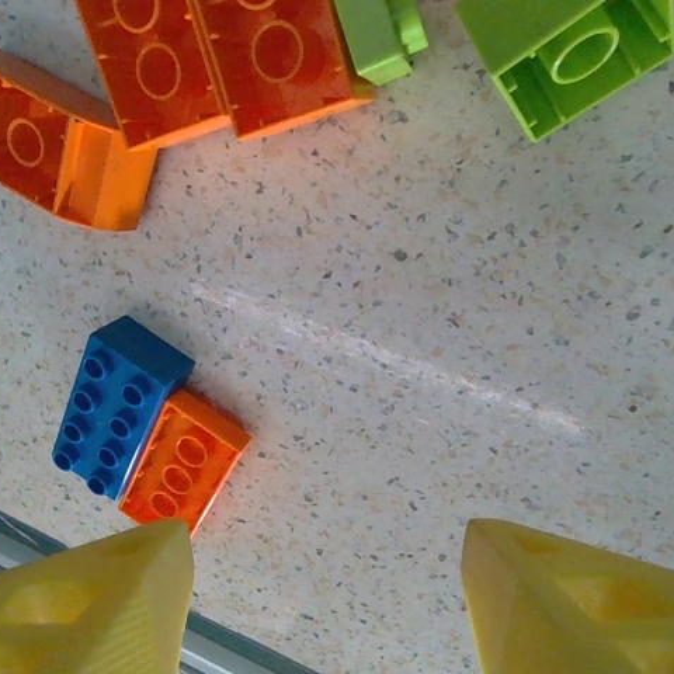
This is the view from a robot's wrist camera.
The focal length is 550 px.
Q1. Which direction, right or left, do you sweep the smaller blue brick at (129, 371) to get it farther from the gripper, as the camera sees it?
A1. left

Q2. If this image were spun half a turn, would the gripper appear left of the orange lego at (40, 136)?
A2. yes

